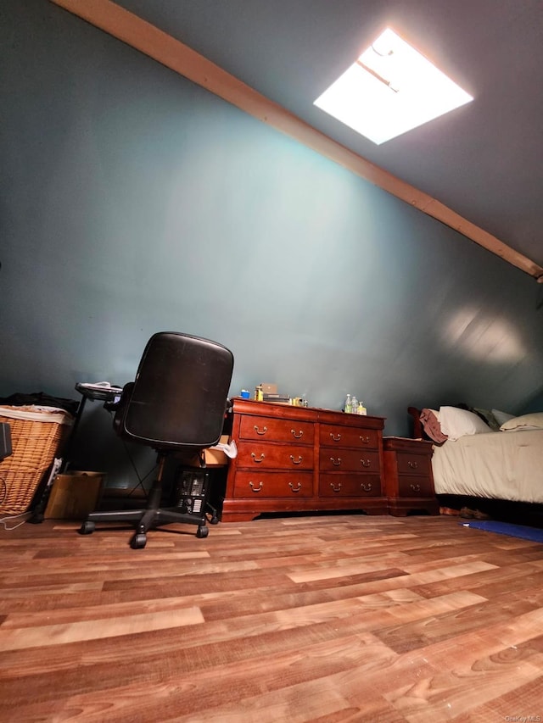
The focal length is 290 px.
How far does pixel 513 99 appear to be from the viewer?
177 centimetres

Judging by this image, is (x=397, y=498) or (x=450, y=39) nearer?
(x=450, y=39)

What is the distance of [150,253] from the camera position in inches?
85.7

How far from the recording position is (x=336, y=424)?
2658 mm

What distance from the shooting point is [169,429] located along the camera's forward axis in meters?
1.51

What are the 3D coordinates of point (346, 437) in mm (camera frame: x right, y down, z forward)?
(686, 697, 2688)

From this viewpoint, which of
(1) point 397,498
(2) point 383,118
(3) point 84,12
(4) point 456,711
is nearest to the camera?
(4) point 456,711

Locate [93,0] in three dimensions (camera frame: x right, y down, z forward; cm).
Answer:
(-91, -185, 151)

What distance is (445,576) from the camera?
124cm

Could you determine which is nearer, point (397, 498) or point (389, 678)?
point (389, 678)

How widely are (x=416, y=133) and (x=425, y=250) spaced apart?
1099 millimetres

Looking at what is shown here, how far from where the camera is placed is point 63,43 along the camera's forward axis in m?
1.56

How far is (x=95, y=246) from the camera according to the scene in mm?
2037

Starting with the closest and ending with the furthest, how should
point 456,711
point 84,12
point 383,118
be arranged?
1. point 456,711
2. point 84,12
3. point 383,118

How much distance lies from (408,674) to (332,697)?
0.67 feet

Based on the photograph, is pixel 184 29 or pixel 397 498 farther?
pixel 397 498

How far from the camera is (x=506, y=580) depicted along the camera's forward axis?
1.25m

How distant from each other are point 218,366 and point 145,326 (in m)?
1.12

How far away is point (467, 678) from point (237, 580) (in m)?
0.70

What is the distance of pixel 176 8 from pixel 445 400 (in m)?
4.56

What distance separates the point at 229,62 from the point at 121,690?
2659 mm

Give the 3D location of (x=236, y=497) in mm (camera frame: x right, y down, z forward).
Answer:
(-247, 959, 2066)

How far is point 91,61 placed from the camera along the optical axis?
162 cm
